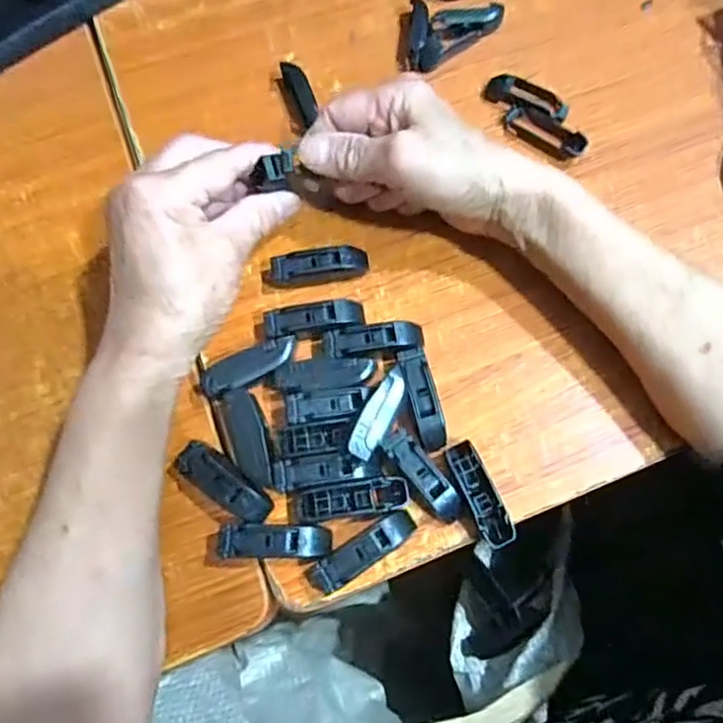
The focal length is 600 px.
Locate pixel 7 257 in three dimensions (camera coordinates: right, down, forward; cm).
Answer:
(-21.6, -6.4, 39.6)

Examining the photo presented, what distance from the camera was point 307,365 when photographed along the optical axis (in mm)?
333

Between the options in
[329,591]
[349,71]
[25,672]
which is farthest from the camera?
[349,71]

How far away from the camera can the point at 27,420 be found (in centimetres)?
36.2

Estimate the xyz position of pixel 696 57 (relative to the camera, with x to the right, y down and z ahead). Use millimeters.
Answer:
(232, -210, 395)

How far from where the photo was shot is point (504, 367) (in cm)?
34.0

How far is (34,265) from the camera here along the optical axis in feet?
1.28

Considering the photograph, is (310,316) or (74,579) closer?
(74,579)

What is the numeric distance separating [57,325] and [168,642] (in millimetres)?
192

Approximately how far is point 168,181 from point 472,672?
37.2 cm

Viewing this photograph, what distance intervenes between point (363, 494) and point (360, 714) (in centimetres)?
24.6

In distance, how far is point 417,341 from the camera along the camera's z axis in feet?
1.12

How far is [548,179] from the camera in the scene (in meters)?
0.30

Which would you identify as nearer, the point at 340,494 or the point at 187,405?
the point at 340,494

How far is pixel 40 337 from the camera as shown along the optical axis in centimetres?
37.4

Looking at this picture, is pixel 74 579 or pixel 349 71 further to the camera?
pixel 349 71

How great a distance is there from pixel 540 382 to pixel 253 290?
0.584ft

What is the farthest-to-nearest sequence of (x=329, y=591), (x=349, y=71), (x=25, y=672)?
(x=349, y=71), (x=329, y=591), (x=25, y=672)

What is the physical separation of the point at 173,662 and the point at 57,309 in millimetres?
211

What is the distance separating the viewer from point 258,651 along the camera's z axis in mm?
457

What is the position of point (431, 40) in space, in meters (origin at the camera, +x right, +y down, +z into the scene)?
(0.048, -0.214, 0.400)

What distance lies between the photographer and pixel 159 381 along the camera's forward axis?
306mm

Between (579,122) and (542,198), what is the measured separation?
12.4 centimetres
